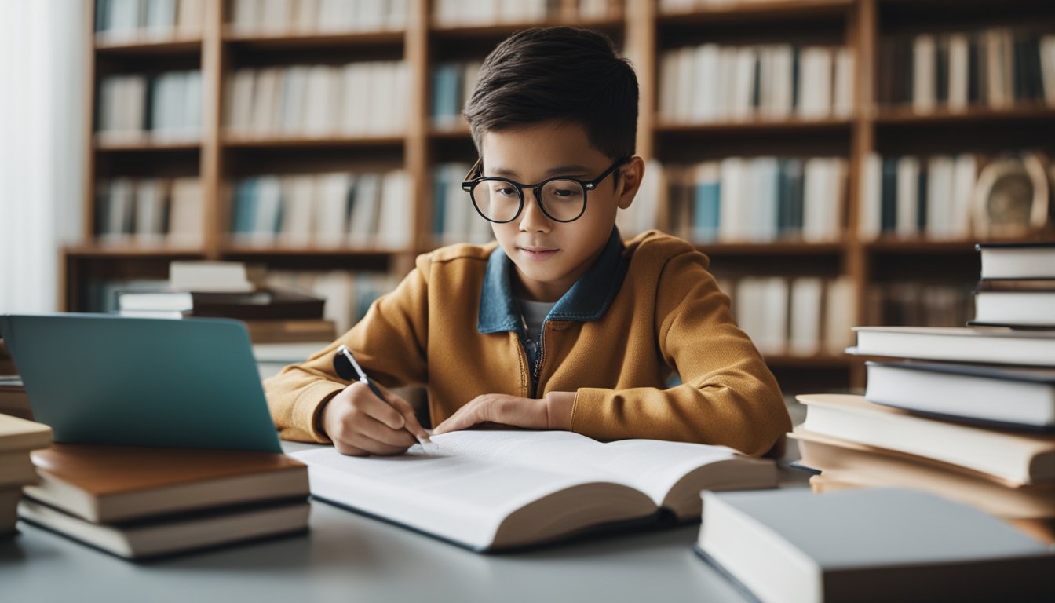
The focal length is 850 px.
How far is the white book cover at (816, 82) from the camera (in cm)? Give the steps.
Opposite edges: (816, 47), (813, 117)
Physical span ≈ 21.5 cm
Apparent span = √((816 - 813)² + (117 - 47)²) = 70 px
Depth = focal length · physical span / apparent span = 850 · 21.5 / 70 = 261.1 cm
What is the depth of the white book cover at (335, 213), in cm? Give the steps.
Opposite edges: (335, 173), (328, 245)
Physical span ≈ 25.5 cm
Apparent span = √((335 - 328)² + (245 - 173)²) = 72 px
Depth = focal length · physical span / apparent span = 850 · 25.5 / 72 = 301.0 cm
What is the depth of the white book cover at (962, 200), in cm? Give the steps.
Opposite edges: (966, 154), (962, 238)
Physical span ≈ 24.7 cm
Apparent span = √((966 - 962)² + (238 - 154)²) = 84 px
Depth = focal length · physical span / apparent span = 850 · 24.7 / 84 = 249.9 cm
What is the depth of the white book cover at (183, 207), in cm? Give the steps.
Opposite edges: (188, 177), (186, 245)
Physical span ≈ 24.8 cm
Apparent span = √((188 - 186)² + (245 - 177)²) = 68 px
Depth = focal length · physical span / apparent span = 850 · 24.8 / 68 = 310.0 cm
